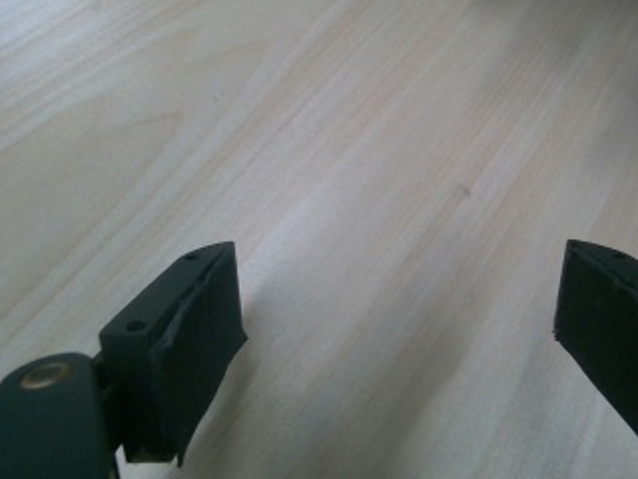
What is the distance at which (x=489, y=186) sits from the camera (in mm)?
142

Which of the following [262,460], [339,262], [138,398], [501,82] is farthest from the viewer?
[501,82]

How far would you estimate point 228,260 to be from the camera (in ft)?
0.303

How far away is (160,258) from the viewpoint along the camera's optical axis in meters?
0.124

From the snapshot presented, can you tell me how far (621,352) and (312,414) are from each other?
7.4 centimetres

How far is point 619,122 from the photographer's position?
15.8 cm

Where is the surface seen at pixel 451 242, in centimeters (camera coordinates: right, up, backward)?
(4.2, -0.1, -13.3)

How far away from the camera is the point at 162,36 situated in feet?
0.505

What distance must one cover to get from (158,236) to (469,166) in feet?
0.332

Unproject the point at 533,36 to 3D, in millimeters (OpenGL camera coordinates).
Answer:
(89, 84, -171)

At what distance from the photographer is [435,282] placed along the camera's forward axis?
0.128 meters

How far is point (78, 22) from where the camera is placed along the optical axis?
153mm

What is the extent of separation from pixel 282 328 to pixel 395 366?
0.033 meters

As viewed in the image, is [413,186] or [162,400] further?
[413,186]

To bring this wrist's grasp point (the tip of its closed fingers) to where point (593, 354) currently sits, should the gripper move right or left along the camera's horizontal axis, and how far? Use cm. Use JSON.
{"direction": "right", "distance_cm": 2.8}

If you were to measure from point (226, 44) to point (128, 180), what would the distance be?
61 millimetres

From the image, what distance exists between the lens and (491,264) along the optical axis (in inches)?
5.16

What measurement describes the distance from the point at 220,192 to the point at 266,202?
0.014m

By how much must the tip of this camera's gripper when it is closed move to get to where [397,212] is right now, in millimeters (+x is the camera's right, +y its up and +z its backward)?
(5, 16, -23)

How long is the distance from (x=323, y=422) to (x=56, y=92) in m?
0.128

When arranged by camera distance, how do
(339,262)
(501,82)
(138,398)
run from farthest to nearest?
1. (501,82)
2. (339,262)
3. (138,398)

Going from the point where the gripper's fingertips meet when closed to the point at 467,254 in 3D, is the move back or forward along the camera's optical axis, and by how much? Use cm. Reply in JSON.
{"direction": "forward", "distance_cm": 2.0}

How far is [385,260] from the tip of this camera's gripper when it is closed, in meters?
0.017

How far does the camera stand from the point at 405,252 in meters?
0.130

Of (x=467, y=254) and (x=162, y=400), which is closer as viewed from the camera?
(x=162, y=400)

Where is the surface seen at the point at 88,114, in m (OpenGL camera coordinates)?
(-0.071, 0.039, -0.140)

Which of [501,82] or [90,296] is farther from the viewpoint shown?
[501,82]
